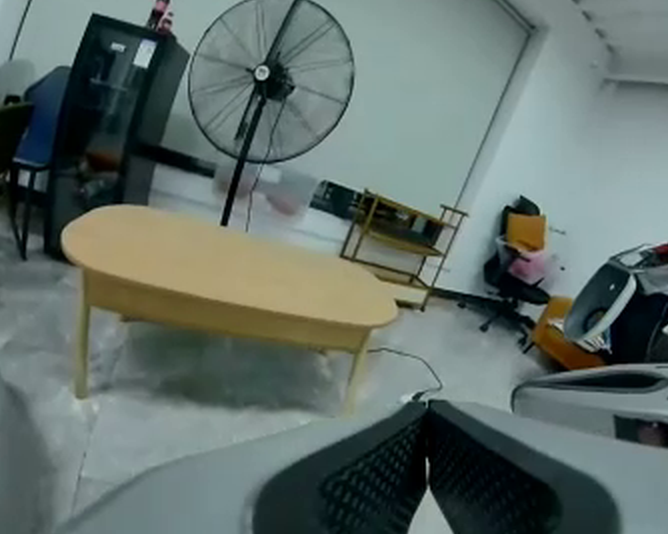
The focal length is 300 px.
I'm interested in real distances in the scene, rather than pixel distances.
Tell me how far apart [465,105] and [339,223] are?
1405mm

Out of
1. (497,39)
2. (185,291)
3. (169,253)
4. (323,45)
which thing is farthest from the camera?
(497,39)

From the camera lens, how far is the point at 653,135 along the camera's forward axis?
1514 mm

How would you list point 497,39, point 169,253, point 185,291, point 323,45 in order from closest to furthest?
point 185,291 < point 169,253 < point 323,45 < point 497,39

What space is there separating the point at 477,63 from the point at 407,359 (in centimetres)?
231.3

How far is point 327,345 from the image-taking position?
88.8 centimetres

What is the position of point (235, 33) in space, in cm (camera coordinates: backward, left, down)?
(-116.9, 50.0, -100.9)

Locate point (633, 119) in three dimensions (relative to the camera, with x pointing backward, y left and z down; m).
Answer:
(-1.689, -2.640, -1.406)

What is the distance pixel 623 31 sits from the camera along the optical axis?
1388 millimetres

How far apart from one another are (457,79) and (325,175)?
129.3cm

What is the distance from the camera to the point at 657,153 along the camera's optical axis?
4.871 ft

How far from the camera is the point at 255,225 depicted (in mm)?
1880

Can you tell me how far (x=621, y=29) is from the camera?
1.387 meters

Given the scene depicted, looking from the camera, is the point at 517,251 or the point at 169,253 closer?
the point at 169,253

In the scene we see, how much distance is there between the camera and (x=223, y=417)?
0.942m

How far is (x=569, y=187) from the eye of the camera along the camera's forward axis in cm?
227.6

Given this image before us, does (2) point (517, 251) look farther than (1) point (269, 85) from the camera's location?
Yes

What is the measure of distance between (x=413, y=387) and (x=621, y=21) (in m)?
3.303

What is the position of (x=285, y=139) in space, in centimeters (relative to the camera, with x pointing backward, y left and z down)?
(-141.1, 25.1, -60.0)

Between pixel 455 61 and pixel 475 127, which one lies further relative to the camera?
pixel 475 127

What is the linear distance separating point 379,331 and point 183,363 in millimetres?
1046

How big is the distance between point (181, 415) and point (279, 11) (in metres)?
1.602

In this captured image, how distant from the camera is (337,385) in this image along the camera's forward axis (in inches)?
48.50
